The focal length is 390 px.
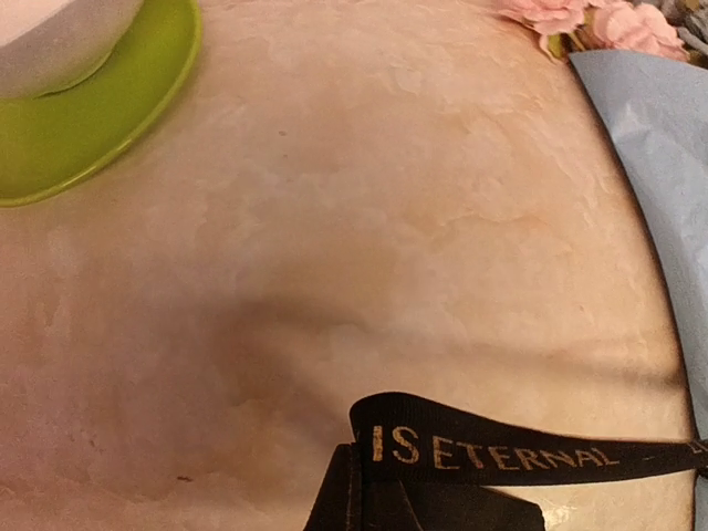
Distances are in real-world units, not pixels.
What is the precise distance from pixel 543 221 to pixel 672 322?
10.8 centimetres

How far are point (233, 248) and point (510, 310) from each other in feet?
0.379

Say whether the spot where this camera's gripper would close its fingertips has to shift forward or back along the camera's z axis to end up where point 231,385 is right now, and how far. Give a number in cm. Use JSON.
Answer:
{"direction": "forward", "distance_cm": 3.7}

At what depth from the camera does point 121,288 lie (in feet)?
0.435

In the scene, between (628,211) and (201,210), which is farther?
(628,211)

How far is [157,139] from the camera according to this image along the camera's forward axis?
150 mm

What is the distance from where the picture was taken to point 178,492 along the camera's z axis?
0.117m

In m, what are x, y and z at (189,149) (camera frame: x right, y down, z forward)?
(-0.070, -0.049, 0.151)

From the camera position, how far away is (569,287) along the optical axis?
16.5 cm

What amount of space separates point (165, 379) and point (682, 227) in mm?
253

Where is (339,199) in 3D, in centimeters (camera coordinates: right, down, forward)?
(-0.6, -2.7, 15.6)

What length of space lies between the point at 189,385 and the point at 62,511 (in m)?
0.085

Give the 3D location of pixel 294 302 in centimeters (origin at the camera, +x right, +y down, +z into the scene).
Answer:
(-2.2, 1.3, 14.3)

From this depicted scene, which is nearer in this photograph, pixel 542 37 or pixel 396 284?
pixel 396 284

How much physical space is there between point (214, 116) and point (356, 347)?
116mm

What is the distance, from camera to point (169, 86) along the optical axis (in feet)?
0.453

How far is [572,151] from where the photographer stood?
187mm

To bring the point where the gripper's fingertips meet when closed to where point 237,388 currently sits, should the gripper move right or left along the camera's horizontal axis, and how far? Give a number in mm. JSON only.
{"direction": "left", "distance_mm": 43}

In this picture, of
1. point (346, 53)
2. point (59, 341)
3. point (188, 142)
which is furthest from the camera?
point (346, 53)

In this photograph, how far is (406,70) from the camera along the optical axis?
18.0 cm

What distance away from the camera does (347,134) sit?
16.5 cm

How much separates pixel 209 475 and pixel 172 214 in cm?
10.1

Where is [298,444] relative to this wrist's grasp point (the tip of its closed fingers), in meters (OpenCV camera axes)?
(-0.022, 0.013, 0.036)

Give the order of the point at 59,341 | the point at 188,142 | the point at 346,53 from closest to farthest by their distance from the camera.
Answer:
the point at 59,341 < the point at 188,142 < the point at 346,53

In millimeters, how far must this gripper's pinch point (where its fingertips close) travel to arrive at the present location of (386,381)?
49

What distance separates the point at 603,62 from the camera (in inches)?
6.80
